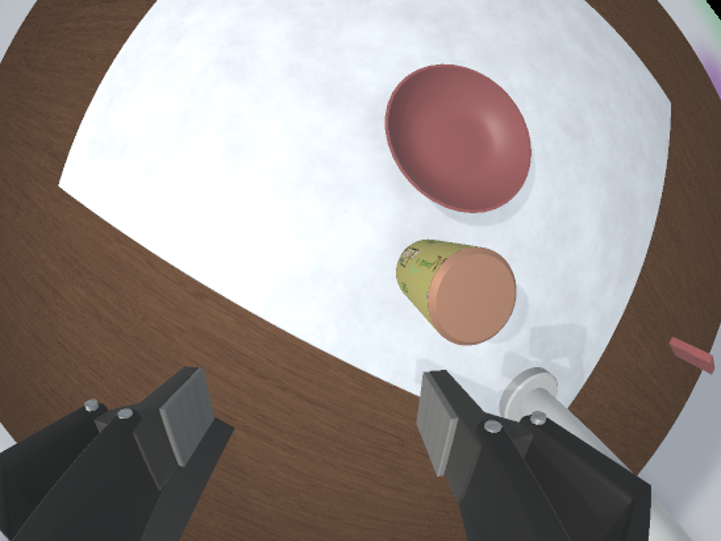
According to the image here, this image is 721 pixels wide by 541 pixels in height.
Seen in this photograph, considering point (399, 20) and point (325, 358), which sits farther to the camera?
point (325, 358)

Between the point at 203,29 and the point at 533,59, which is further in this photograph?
the point at 533,59

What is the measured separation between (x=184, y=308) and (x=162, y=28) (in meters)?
1.212

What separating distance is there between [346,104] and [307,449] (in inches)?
61.43

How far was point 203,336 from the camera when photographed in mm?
1195

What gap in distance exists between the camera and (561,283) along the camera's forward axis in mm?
307

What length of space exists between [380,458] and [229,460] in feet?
2.912

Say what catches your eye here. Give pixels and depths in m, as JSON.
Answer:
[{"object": "can", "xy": [458, 288], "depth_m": 0.172}, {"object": "bowl", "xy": [458, 138], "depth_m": 0.272}]

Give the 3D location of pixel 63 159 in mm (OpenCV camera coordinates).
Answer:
(-1773, -722, 987)

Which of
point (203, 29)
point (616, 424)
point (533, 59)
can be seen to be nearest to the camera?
point (203, 29)

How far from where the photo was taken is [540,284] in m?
0.305

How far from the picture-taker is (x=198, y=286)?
3.807 feet

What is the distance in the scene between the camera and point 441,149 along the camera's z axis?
27.3 cm

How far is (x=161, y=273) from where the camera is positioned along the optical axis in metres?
1.139

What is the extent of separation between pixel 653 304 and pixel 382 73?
8.015ft

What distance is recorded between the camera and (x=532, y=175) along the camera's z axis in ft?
0.937

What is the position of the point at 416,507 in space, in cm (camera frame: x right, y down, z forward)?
(40.6, 156.0, 144.1)

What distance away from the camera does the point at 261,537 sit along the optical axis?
1.450 meters
